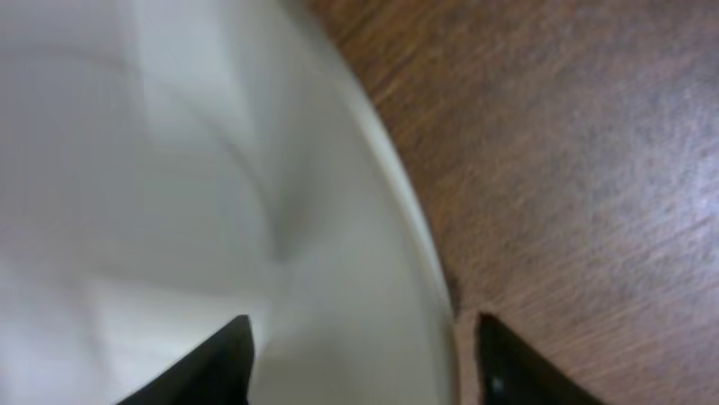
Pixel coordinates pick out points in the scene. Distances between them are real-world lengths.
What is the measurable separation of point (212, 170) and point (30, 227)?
7.3 centimetres

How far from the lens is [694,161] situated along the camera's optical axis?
0.079m

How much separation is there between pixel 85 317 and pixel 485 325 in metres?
0.136

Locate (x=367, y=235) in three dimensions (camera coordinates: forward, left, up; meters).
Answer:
(0.094, -0.003, -0.009)

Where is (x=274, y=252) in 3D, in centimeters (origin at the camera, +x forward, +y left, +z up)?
(10.2, 2.3, -1.4)

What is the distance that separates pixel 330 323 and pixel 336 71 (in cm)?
7.1

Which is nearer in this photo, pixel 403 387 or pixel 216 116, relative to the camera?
pixel 216 116

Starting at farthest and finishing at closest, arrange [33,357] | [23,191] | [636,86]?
[33,357] > [23,191] > [636,86]

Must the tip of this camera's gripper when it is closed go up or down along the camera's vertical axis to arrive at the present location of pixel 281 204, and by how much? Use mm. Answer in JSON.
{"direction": "up", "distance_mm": 34}

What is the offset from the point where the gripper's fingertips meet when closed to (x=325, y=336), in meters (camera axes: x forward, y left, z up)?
(0.017, 0.009, -0.007)

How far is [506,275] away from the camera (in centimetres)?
9.7

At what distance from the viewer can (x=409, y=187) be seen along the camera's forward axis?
9.1 cm

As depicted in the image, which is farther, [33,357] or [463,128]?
[33,357]

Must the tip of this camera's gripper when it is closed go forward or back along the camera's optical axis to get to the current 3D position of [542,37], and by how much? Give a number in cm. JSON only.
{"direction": "back", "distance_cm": 2.1}

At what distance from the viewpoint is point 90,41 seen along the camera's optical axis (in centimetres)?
8.8

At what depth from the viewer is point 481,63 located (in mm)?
78

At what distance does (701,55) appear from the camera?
71mm

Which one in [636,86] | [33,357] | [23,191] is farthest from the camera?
[33,357]

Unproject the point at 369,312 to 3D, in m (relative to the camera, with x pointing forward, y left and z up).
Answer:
(0.104, -0.004, -0.032)

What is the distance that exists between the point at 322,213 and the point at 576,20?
0.228ft

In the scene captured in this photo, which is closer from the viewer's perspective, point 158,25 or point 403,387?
point 158,25

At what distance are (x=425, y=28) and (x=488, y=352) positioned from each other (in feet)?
0.233

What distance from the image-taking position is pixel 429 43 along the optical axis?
78mm

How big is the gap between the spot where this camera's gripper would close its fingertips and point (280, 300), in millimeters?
27

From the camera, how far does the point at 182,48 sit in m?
0.084

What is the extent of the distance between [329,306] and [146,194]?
0.203 feet

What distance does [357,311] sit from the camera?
10.5 cm
